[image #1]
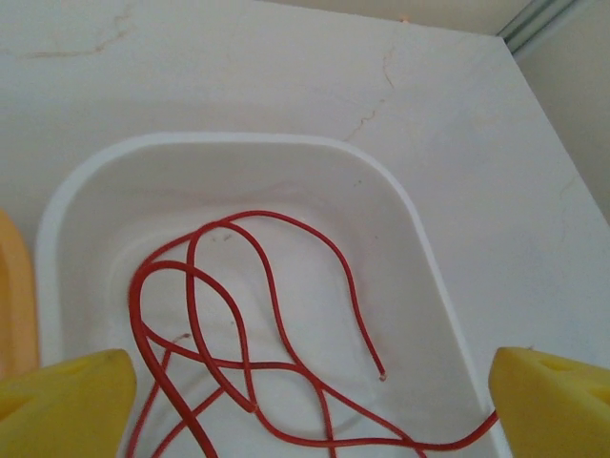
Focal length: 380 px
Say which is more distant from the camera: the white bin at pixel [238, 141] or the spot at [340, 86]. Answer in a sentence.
Ranking the white bin at pixel [238, 141] and the spot at [340, 86] by depth, the farther comes out as the spot at [340, 86].
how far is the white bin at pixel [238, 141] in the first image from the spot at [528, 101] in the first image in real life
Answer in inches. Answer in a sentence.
Measured point to point, the spot at [528, 101] in the first image and the white bin at pixel [238, 141] in the first image are 16.7 inches apart.
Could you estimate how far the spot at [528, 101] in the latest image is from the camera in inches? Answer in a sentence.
The camera sees the spot at [528, 101] in the latest image at a depth of 17.5 inches.
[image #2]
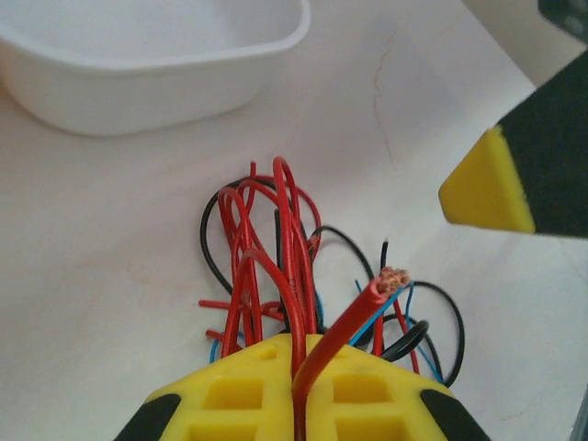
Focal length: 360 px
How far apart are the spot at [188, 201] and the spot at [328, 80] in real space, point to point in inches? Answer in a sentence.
Between the spot at [188, 201] and the spot at [328, 80], the distance is 6.3 inches.
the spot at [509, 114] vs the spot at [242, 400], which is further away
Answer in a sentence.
Given the spot at [509, 114] and the spot at [242, 400], the farther one from the lens is the spot at [509, 114].
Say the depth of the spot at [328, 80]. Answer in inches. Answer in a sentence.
Measured from the camera, the spot at [328, 80] is 11.2 inches away.
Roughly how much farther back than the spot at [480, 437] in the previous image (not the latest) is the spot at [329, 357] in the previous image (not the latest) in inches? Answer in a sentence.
The spot at [329, 357] in the previous image (not the latest) sits deeper in the scene than the spot at [480, 437] in the previous image (not the latest), by 1.7 inches.
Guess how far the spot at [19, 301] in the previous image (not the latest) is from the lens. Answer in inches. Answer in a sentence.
The depth of the spot at [19, 301] in the previous image (not the latest) is 4.3 inches.
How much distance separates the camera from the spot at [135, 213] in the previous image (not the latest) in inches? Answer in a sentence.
From where the picture was taken, the spot at [135, 213] in the previous image (not the latest) is about 6.9 inches away.
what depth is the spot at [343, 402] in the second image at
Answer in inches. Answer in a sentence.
Looking through the camera, the spot at [343, 402] in the second image is about 2.6 inches away.
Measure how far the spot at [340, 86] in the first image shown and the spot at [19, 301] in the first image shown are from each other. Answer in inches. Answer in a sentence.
A string stretched from the spot at [340, 86] in the first image shown to the spot at [19, 301] in the first image shown would measure 10.4 inches.
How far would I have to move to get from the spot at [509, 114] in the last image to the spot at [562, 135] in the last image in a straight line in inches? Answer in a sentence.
From the spot at [509, 114] in the last image to the spot at [562, 135] in the last image it is 0.6 inches.
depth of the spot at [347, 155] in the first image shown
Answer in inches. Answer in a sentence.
The spot at [347, 155] in the first image shown has a depth from the camera of 7.5 inches.
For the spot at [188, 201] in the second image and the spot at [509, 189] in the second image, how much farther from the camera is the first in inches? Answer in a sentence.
The depth of the spot at [188, 201] in the second image minus the depth of the spot at [509, 189] in the second image comes out to 3.4 inches.
